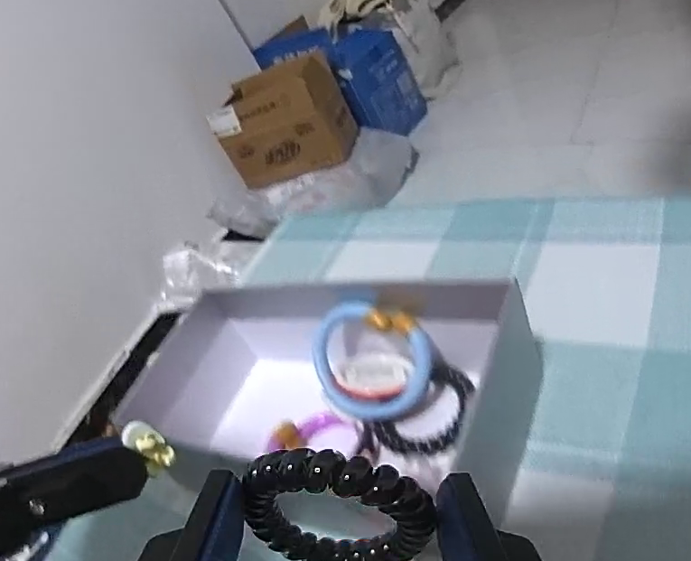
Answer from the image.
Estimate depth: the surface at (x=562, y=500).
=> That's 19.5 centimetres.
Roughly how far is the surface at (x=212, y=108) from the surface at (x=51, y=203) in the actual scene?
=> Estimated: 46.9 centimetres.
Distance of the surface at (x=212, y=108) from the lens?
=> Its depth is about 128.9 centimetres.
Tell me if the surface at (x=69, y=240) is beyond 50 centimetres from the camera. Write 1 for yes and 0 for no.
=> 1
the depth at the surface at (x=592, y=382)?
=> 23.0 centimetres, roughly.
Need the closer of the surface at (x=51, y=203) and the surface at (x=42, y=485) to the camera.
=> The nearer one is the surface at (x=42, y=485).
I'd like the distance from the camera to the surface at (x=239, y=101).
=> I'd say 116.9 centimetres.
